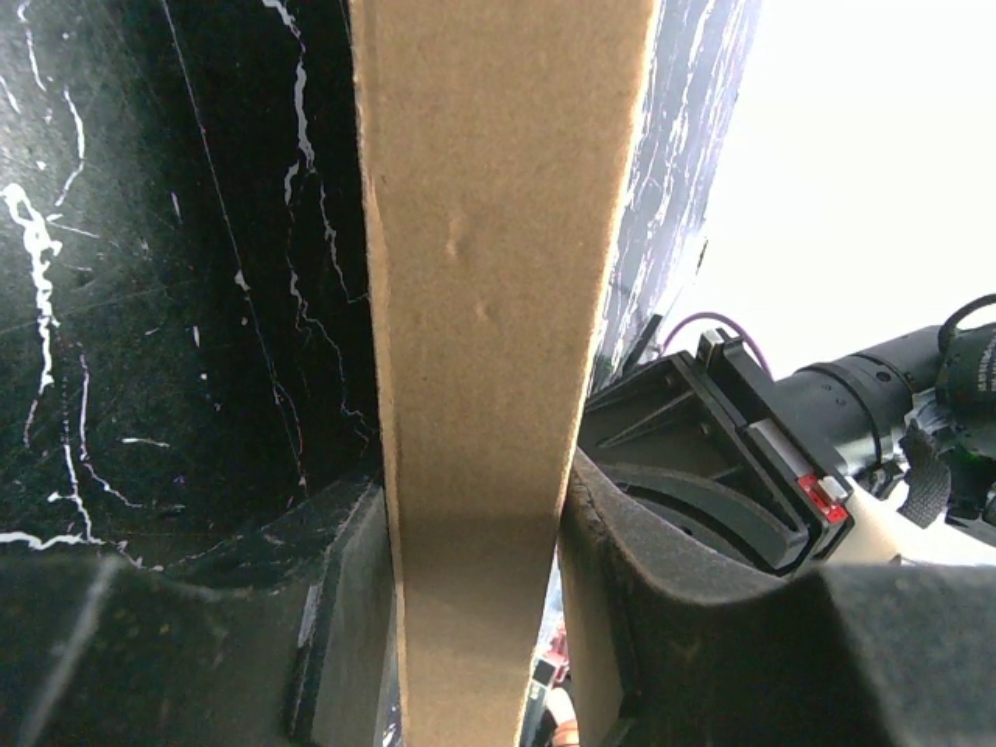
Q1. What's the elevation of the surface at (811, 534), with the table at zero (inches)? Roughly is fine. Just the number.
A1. 5

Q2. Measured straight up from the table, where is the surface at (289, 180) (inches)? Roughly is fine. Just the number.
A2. 0

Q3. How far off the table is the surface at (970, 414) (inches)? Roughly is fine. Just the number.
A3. 7

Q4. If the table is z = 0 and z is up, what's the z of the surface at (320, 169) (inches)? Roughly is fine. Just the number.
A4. 0

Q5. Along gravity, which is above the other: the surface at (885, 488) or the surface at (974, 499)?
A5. surface at (974, 499)

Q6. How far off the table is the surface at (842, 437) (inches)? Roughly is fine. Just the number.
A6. 5

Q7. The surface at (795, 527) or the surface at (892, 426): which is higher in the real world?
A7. surface at (892, 426)

